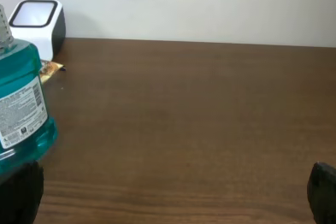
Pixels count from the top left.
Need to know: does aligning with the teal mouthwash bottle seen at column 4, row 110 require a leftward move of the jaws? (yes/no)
yes
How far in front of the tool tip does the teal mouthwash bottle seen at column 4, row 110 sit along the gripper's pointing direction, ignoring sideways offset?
approximately 14.9 cm
